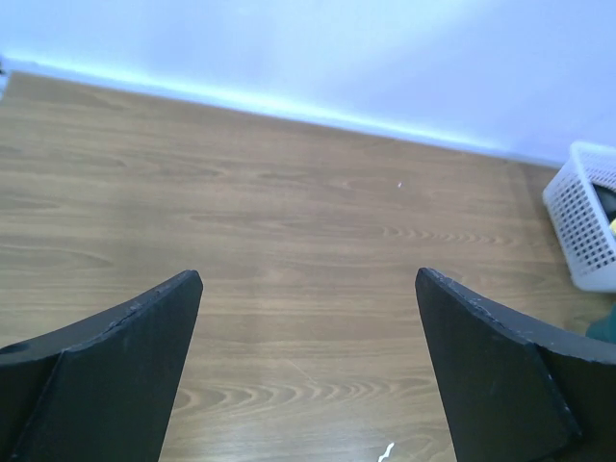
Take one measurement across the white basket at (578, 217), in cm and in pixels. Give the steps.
Actual size ≈ 24.5 cm
Opposite edges: (579, 141), (579, 288)
Size in pixels = 288 − 141 = 147 px
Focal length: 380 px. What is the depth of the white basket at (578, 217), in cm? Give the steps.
Depth = focal length × actual size / size in pixels = 380 × 24.5 / 147 = 63.3 cm
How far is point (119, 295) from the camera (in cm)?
41.9
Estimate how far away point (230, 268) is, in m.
0.467
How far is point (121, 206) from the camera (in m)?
0.466
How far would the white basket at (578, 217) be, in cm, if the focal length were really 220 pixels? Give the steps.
Depth = focal length × actual size / size in pixels = 220 × 24.5 / 147 = 36.7 cm
